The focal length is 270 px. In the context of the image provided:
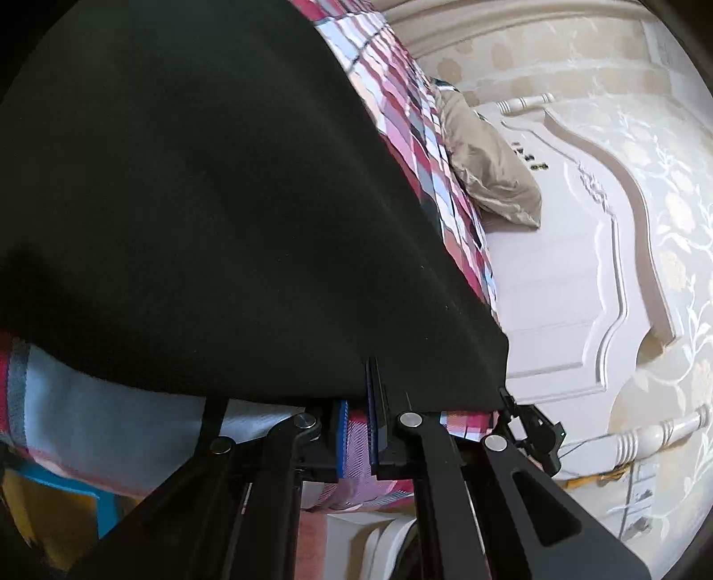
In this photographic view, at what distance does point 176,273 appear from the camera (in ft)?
0.200

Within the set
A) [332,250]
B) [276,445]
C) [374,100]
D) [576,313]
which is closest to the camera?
[276,445]

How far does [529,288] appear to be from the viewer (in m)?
0.626

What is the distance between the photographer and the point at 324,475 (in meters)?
0.063

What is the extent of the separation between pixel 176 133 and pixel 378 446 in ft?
0.371

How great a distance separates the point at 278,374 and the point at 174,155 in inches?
3.04

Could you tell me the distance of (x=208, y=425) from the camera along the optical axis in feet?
0.234

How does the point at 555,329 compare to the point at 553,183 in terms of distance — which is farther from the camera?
the point at 553,183

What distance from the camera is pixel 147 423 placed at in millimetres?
56

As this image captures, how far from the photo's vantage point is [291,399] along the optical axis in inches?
3.45

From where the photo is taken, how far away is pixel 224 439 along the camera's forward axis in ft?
0.217

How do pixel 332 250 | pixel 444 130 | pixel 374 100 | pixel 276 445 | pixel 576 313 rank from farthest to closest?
pixel 444 130 → pixel 576 313 → pixel 374 100 → pixel 332 250 → pixel 276 445

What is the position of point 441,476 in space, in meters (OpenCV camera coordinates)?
(0.020, 0.042, 0.052)

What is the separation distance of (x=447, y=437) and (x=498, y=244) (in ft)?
2.629

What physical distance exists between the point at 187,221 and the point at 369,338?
9.1 cm

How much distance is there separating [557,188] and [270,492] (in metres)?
1.021

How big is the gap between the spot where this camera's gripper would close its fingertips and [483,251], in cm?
59.0

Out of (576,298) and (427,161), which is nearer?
(427,161)

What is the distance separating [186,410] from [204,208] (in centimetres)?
6.2

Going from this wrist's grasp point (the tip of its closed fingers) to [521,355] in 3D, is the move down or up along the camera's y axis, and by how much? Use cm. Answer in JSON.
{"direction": "down", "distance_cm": 10.5}

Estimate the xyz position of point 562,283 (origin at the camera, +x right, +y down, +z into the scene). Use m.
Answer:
(0.541, -0.037, 0.570)

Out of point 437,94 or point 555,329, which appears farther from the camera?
point 437,94

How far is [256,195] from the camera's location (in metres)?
0.086

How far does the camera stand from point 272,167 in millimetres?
89

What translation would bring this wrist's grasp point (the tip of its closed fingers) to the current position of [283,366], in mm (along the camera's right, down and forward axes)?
(-24, -12, -46)

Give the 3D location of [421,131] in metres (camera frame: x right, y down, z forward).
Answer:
(0.116, -0.297, 0.413)

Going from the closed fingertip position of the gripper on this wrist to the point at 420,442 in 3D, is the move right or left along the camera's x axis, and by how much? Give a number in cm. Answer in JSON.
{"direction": "right", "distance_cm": 1.8}
